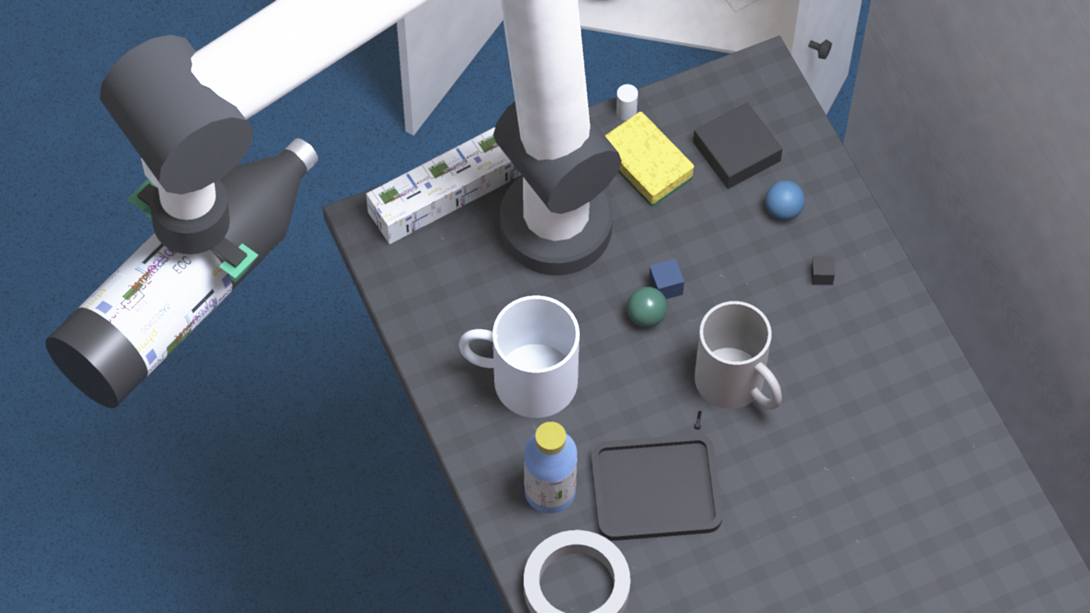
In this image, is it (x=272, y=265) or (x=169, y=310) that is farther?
(x=272, y=265)

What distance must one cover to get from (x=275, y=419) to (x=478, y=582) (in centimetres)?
38.1

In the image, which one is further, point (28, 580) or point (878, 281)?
point (28, 580)

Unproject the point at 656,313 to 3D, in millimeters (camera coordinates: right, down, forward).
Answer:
(117, 8, 2829)

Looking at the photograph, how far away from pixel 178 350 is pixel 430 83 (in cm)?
54.2

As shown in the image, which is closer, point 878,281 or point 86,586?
point 878,281

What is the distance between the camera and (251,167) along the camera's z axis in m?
2.52

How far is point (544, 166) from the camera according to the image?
8.939 feet

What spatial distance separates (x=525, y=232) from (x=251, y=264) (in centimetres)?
49.2

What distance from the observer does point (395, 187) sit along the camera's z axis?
9.489 ft

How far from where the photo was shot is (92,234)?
3.96m

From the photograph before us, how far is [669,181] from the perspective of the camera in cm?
291.2

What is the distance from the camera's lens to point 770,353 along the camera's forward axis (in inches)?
112.05

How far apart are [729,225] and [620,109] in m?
0.18

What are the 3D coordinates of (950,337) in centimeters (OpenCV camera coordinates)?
(42.9, 3.3, 285.6)

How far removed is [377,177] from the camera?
13.128 ft

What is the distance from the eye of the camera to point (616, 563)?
2707 mm
